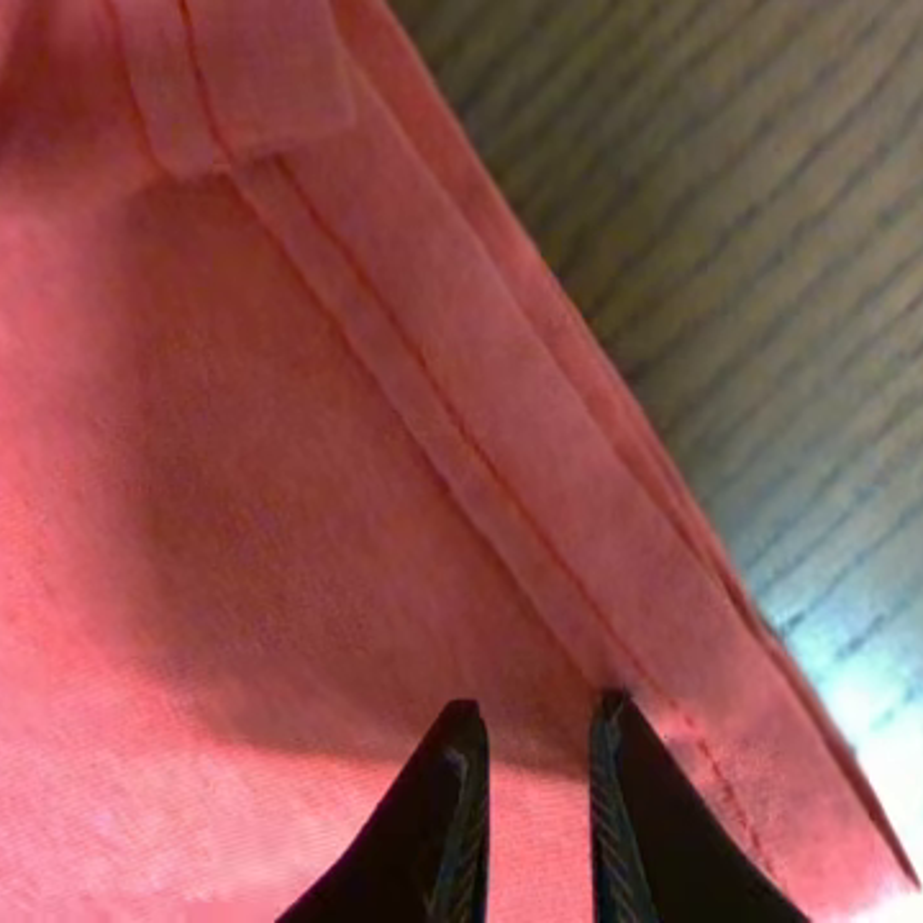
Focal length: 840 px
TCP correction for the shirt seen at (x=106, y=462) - 51 millimeters to the left, then 30 millimeters up
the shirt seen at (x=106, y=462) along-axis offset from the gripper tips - 18 millimeters
